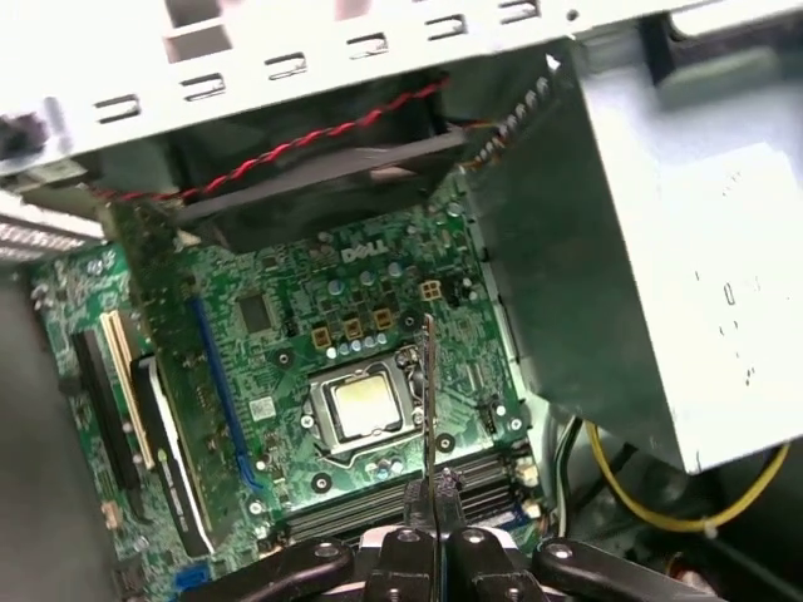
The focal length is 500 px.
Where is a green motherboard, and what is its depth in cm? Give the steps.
Position in the image: (282, 348)
Edges: (76, 421), (492, 301)
Apparent size = sqrt((492 - 76)^2 + (421 - 301)^2) = 433 px
Physical size ≈ 24.5 cm
Depth = focal length * physical size / apparent size = 500 * 24.5 / 433 = 28.3 cm
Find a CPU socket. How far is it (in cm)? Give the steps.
Position in the image: (364, 406)
Edges: (314, 419), (410, 392)
Apparent size = sqrt((410 - 314)^2 + (419 - 392)^2) = 100 px
Physical size ≈ 5.7 cm
Depth = focal length * physical size / apparent size = 500 * 5.7 / 100 = 28.5 cm
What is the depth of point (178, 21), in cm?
26.5
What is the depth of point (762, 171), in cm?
15.7
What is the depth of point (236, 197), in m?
0.14
